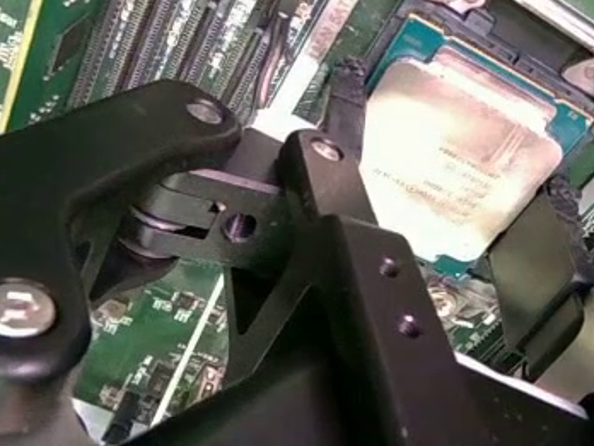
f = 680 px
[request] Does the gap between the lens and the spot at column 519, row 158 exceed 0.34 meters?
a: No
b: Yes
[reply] a
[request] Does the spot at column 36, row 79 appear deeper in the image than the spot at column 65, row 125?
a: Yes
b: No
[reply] a
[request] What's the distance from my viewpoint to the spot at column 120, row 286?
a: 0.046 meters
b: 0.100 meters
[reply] b
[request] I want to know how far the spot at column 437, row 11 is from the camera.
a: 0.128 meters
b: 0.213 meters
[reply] a
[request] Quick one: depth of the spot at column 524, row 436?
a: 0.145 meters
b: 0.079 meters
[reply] b
